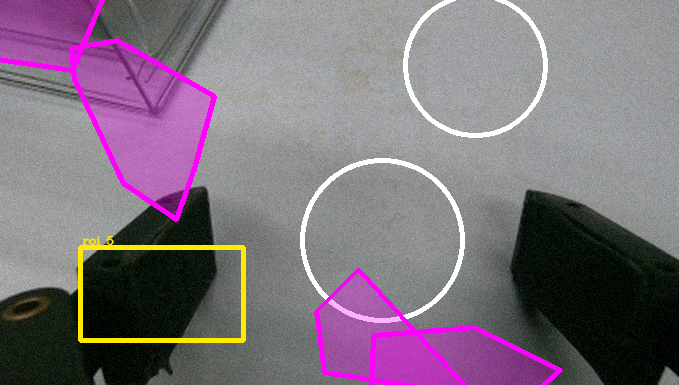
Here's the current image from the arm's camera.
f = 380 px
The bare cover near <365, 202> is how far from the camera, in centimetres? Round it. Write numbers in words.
eleven centimetres
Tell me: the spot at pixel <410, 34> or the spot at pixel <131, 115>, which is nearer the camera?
the spot at pixel <131, 115>
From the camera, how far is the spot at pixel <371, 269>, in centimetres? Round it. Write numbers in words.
ten centimetres
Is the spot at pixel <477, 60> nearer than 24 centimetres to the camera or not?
yes
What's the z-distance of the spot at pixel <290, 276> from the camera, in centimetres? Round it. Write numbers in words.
ten centimetres
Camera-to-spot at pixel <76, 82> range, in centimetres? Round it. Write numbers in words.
thirteen centimetres
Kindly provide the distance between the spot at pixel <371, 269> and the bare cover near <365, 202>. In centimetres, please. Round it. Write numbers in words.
two centimetres
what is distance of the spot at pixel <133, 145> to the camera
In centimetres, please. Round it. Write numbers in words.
twelve centimetres
